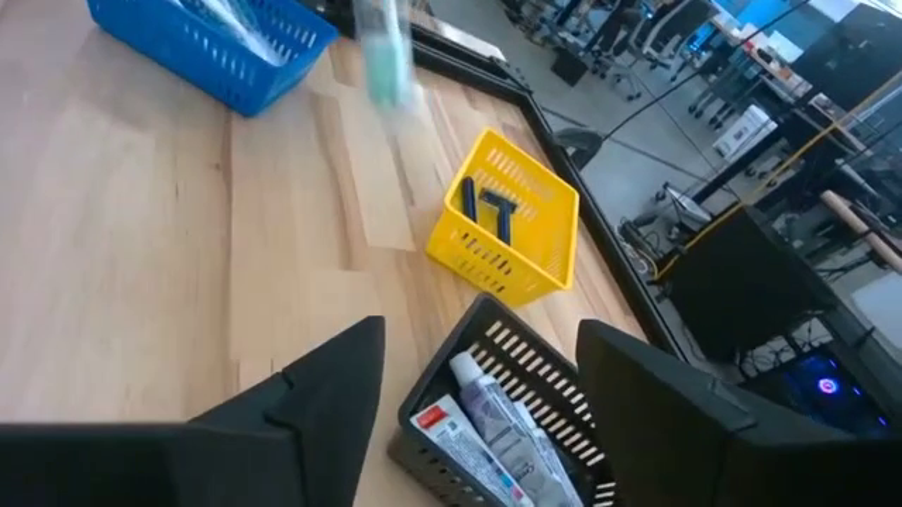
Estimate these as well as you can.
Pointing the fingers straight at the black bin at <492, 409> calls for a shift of 1.6 cm to the right and 12.6 cm down.
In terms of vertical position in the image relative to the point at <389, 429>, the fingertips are further up.
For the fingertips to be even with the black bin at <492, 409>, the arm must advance 12.8 cm.
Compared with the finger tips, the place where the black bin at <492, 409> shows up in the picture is lower.
